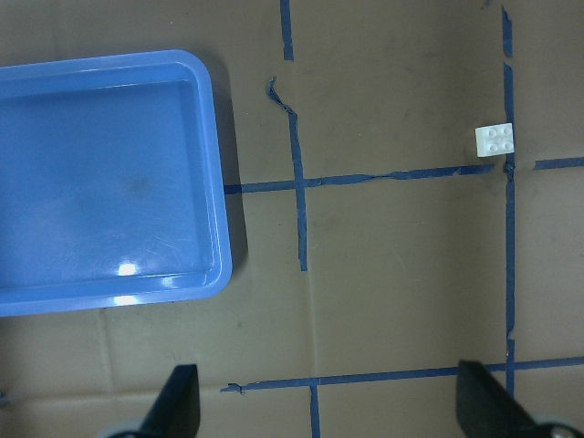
The forward offset of the blue tray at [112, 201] from the gripper's fingertips along the gripper's axis is 0.330 m.
To grasp the blue tray, the jaws have to slide left.
